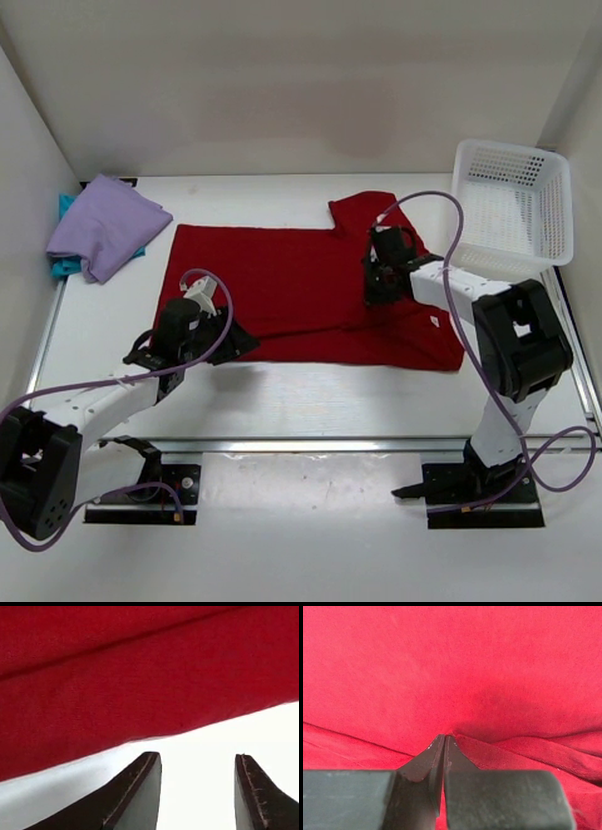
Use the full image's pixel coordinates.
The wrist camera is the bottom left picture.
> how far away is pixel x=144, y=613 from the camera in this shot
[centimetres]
19.4
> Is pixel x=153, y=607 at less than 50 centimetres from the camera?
Yes
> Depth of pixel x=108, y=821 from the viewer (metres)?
0.094
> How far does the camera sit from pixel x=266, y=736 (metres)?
0.262
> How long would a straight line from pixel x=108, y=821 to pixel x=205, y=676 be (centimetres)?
14.1
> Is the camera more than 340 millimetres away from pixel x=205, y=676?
No
